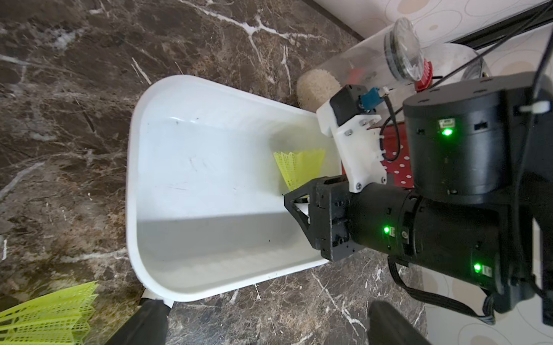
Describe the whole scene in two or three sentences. A black robot arm with small green lights reaches over a tub on a dark, marble-patterned surface, with a netted shuttlecock-like object at its gripper. More of these netted objects are stacked together at the lower left. A clear jar and a red patterned item sit behind the arm, near a wall with a circular pattern.
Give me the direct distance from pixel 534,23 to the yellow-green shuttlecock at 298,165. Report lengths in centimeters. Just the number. 61.8
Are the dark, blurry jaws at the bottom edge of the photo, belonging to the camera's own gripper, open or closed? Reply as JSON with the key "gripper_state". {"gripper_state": "open"}
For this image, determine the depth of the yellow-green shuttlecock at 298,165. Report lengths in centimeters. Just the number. 30.9
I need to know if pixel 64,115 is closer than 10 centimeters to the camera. No
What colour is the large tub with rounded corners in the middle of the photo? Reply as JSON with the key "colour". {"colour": "white"}
